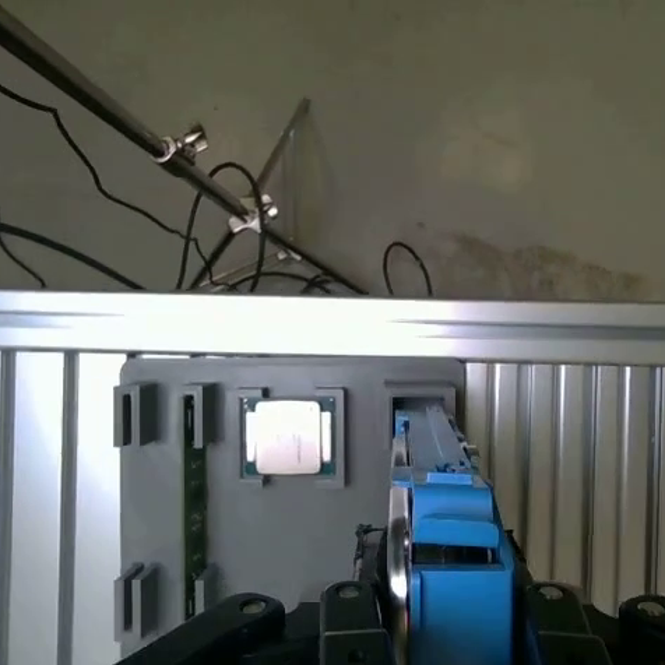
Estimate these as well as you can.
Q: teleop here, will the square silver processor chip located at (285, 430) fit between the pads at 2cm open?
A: no
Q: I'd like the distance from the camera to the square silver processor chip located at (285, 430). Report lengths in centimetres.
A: Roughly 31.5cm.
